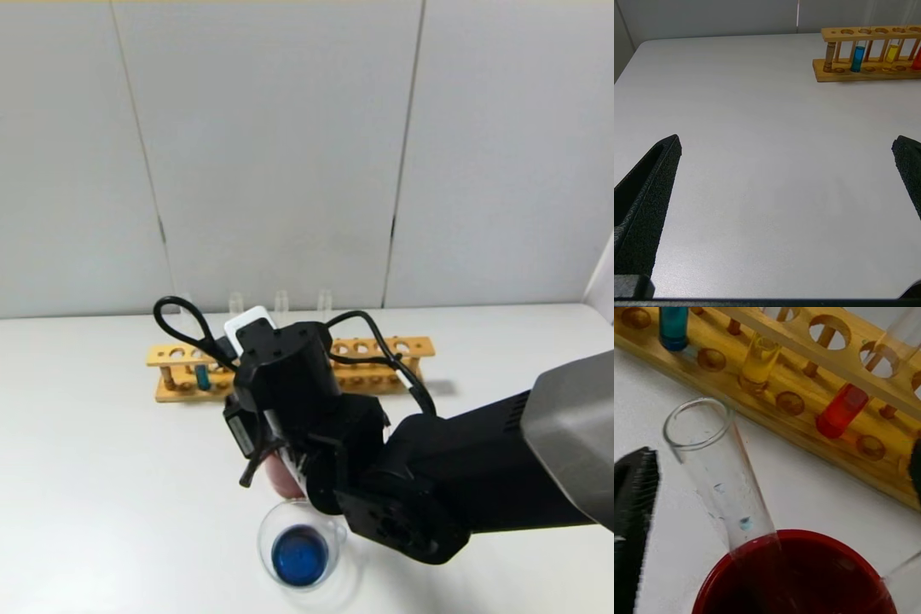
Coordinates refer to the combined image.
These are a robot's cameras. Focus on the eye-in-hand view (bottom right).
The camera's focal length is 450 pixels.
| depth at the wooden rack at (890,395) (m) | 0.222 |
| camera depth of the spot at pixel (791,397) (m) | 0.297 |
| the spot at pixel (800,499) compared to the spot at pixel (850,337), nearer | spot at pixel (850,337) |
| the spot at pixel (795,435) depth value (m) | 0.290 |
